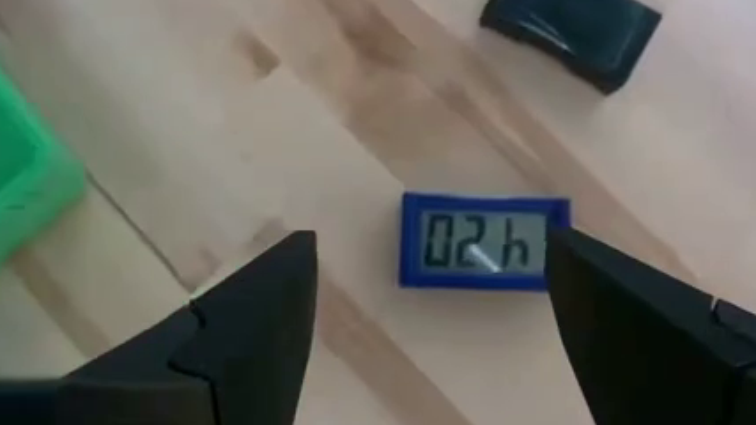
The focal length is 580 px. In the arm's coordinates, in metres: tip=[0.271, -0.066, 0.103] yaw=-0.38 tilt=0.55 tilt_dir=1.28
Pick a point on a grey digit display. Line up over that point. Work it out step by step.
Grey digit display: at (484, 243)
Where the gripper would land: (437, 266)
Offset right in the image ≈ 0.016 m
Offset up in the image ≈ 0.008 m
Image right, in the arm's axes = (cos(yaw), sin(yaw)) = (cos(-0.38), sin(-0.38)) = (0.929, -0.371)
Image up, in the arm's axes = (-sin(yaw), cos(yaw)) = (0.371, 0.929)
Move = offset right * image right + offset up * image up = 0.016 * (0.929, -0.371) + 0.008 * (0.371, 0.929) = (0.018, 0.001) m
Goal = tip + move = (0.271, -0.066) + (0.018, 0.001) = (0.289, -0.065) m
Length of the move = sqrt(0.018^2 + 0.001^2) = 0.018 m
Lined up to begin with (within 0.02 m)? 0.018 < 0.02, so yes
